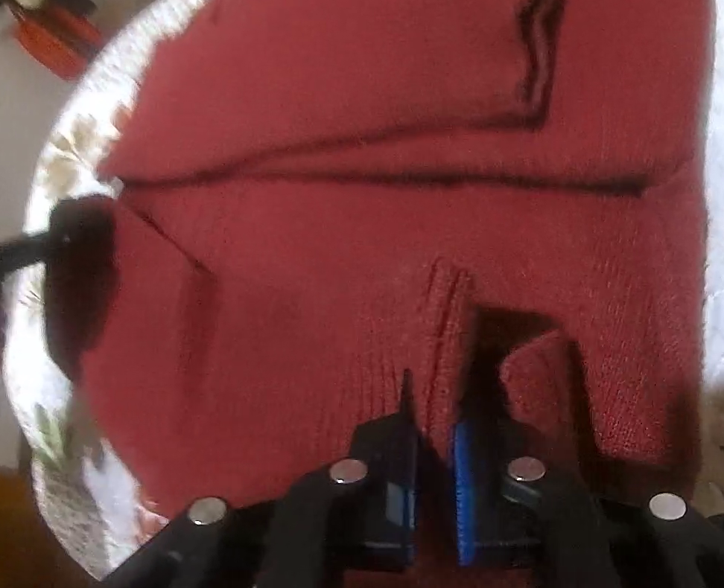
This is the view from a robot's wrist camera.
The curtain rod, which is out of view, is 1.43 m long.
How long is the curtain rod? The curtain rod is 1.43 m long.
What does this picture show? A black gripper with two jaws is positioned over a folded red knitted garment lying on a pale, patterned surface.
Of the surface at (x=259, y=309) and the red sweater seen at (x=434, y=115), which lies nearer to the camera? The red sweater seen at (x=434, y=115)
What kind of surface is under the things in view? They are on a white surface with a floral-looking pattern and a curved edge.
